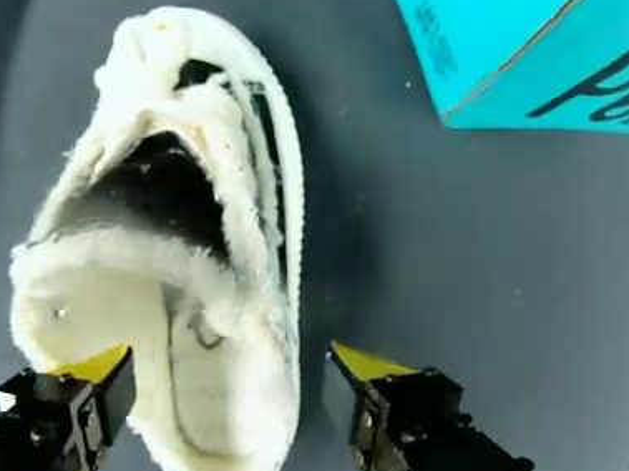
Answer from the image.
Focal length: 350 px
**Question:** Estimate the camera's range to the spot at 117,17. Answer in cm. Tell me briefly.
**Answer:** Approximately 18.7 cm.

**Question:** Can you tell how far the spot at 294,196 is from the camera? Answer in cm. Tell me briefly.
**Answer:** Roughly 15.4 cm.

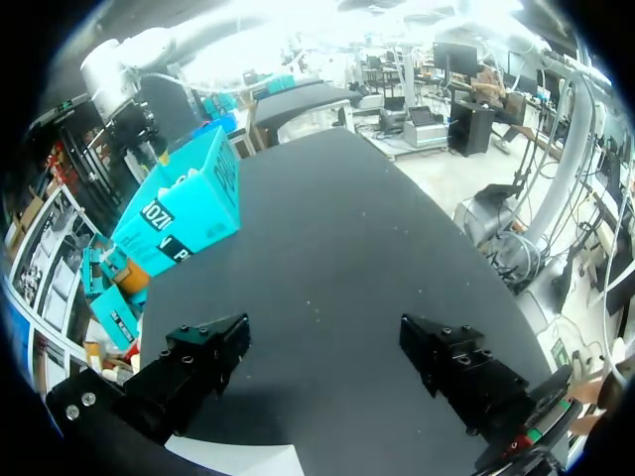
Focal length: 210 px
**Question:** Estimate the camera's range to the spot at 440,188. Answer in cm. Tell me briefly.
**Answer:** Approximately 143.6 cm.

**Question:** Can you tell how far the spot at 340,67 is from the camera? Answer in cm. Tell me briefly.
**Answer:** Roughly 320.3 cm.

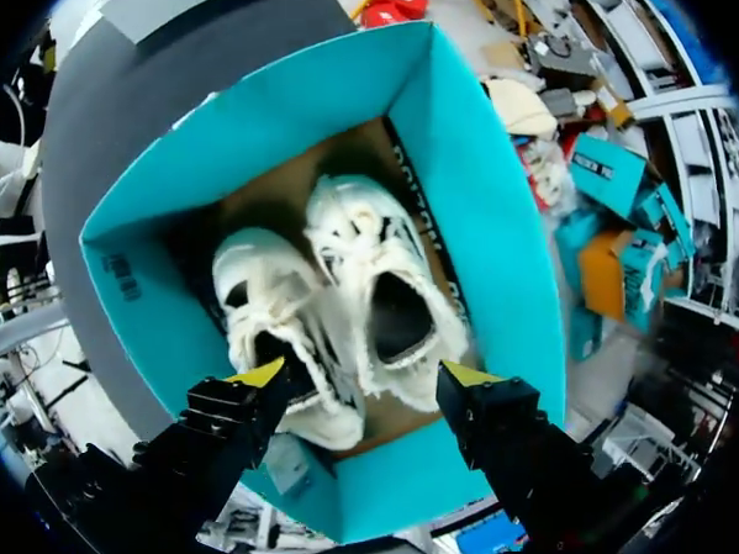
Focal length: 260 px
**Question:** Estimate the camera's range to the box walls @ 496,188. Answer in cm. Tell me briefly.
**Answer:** Approximately 15.0 cm.

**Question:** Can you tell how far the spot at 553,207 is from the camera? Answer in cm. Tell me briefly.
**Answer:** Roughly 99.3 cm.

